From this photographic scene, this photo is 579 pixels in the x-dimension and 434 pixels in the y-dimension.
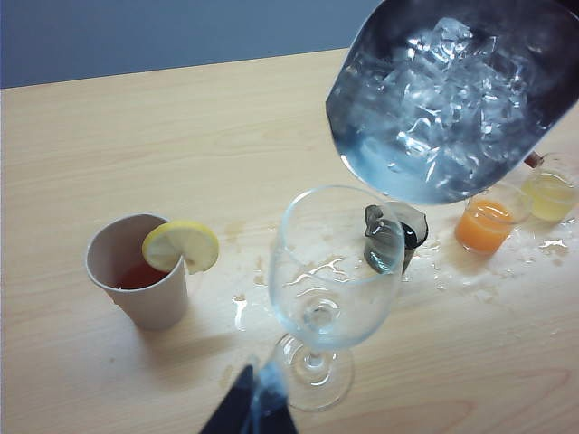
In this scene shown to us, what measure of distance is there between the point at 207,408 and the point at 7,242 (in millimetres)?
283

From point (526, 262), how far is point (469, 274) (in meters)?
0.07

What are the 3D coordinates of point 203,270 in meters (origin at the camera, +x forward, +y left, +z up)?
(0.345, 0.079, -0.044)

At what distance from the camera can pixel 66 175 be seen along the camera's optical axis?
50.1 centimetres

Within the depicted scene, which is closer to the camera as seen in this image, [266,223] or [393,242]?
[393,242]

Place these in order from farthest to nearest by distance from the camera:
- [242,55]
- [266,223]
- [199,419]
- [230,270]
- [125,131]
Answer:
[242,55] > [125,131] > [266,223] > [230,270] > [199,419]

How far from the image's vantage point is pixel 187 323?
388mm

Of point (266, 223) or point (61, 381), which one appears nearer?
point (61, 381)

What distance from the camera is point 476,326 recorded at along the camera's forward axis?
0.40m

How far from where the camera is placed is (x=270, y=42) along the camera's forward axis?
2.210ft

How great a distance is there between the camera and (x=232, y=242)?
449mm

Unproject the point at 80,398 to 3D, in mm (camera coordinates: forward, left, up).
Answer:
(343, 180, -150)

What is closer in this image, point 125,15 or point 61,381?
point 61,381

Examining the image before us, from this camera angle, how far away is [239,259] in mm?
436

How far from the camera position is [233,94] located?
2.038ft

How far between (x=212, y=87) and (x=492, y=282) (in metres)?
0.47

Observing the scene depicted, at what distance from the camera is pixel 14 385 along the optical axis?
34.6 centimetres

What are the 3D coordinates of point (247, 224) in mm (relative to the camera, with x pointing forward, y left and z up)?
(466, 57, -7)

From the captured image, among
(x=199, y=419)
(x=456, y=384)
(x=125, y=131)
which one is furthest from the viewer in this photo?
(x=125, y=131)

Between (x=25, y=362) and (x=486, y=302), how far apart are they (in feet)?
1.42

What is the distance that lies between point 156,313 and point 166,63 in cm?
45.4

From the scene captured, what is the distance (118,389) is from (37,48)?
1.638 ft

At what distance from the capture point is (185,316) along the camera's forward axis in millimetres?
393
